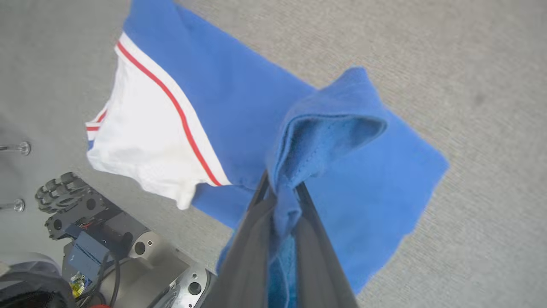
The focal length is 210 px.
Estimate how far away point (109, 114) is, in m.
0.195
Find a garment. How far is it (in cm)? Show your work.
Position in the image: (210, 119)
Opposite edges: (118, 66), (422, 210)
Apparent span = sqrt((422 - 118)^2 + (210 - 66)^2) = 336 px
Physical span: about 29.6 cm
Distance = focal length * physical span / apparent span = 210 * 29.6 / 336 = 18.5 cm
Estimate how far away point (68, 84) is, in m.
0.225
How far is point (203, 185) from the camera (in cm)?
20.0
